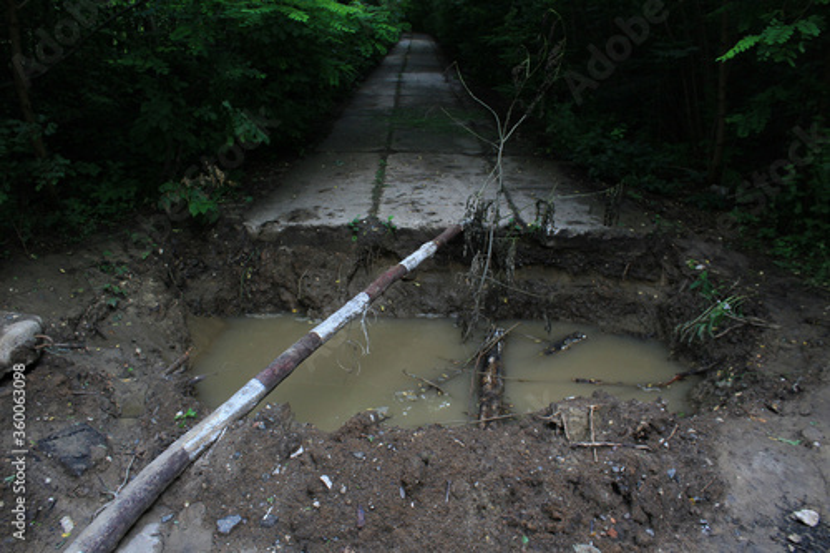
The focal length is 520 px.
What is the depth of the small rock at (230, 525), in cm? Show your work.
Endpoints: (216, 529), (242, 518)
Physical size ≈ 13.6 cm
Size in the image = sqrt((242 - 216)^2 + (529 - 518)^2) = 28 px
Distance = focal length * physical size / size in the image = 520 * 13.6 / 28 = 252.6 cm
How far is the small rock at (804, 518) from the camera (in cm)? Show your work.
Endpoints: (793, 512), (818, 524)
Physical size ≈ 13.9 cm
Size in the image = sqrt((818 - 793)^2 + (524 - 512)^2) = 28 px
Distance = focal length * physical size / size in the image = 520 * 13.9 / 28 = 258.1 cm
